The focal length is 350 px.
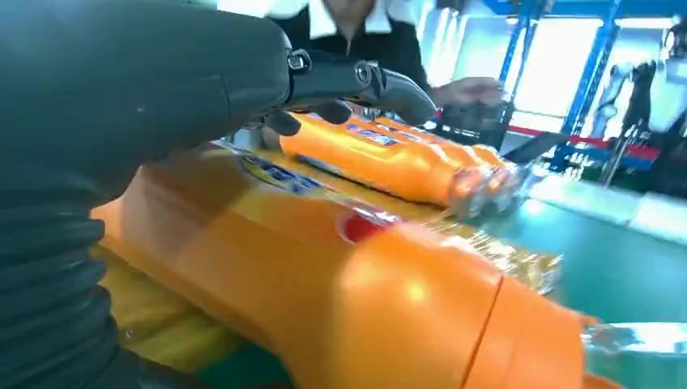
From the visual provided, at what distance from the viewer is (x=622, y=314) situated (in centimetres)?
23.3

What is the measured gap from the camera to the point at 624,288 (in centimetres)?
27.7

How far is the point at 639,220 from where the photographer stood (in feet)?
1.746
